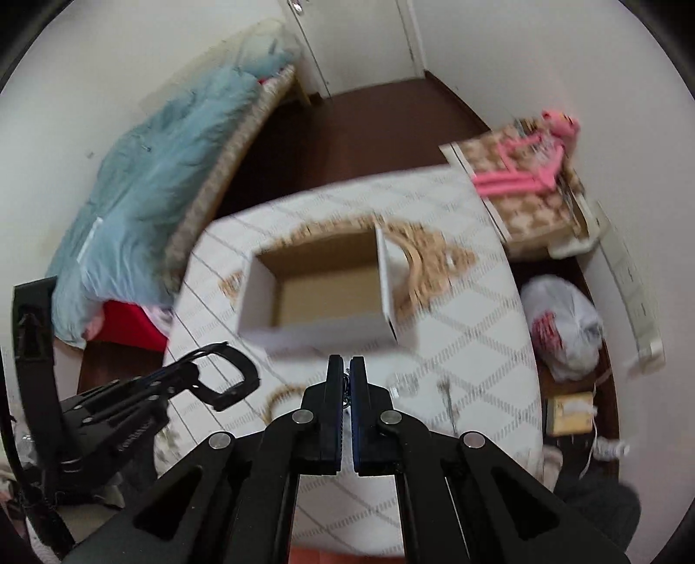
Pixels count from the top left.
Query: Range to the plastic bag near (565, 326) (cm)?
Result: Approximately 45.1 cm.
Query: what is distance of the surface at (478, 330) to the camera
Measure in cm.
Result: It's about 28.0 cm away.
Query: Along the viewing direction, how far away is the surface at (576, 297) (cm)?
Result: Approximately 48.9 cm.
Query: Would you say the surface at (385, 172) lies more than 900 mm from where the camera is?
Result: yes
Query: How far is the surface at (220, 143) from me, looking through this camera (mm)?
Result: Depth: 753 mm.
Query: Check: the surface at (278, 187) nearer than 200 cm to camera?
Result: yes
